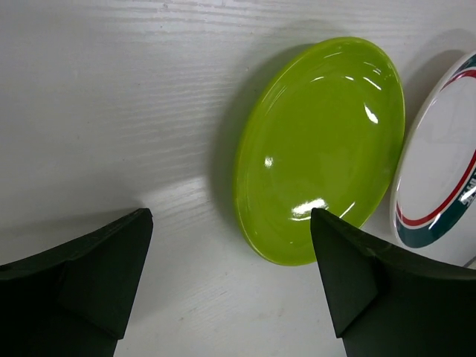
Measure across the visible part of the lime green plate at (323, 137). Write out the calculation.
Actual size ≈ 14.8 cm
Opposite edges: (265, 258), (372, 44)
Size in the image = sqrt((372 - 265)^2 + (258 - 44)^2) = 239 px
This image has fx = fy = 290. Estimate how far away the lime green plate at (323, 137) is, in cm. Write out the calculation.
Depth = focal length * actual size / size in the image = 290 * 14.8 / 239 = 18.0 cm
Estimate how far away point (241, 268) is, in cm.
20.5
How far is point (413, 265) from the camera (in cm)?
7.3
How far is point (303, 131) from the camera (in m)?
0.182
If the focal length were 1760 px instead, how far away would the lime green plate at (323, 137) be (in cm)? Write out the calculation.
Depth = focal length * actual size / size in the image = 1760 * 14.8 / 239 = 109.0 cm
